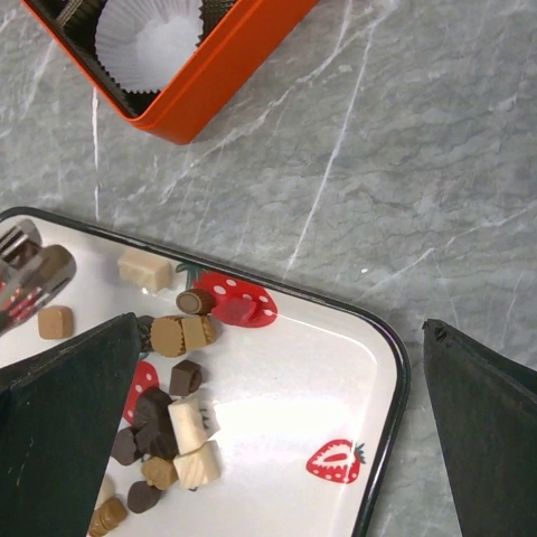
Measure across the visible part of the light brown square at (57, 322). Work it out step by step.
Physical span ≈ 2.9 cm
Endpoints: (37, 322), (74, 322)
Apparent span = 74 - 37 = 37 px
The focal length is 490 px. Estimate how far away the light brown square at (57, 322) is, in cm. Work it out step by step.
Depth = focal length * physical span / apparent span = 490 * 2.9 / 37 = 38.4 cm
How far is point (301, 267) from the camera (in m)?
0.339
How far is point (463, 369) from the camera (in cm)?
11.3
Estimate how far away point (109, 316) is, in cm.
37.9
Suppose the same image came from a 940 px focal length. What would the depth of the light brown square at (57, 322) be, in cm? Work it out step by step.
Depth = focal length * physical span / apparent span = 940 * 2.9 / 37 = 73.7 cm
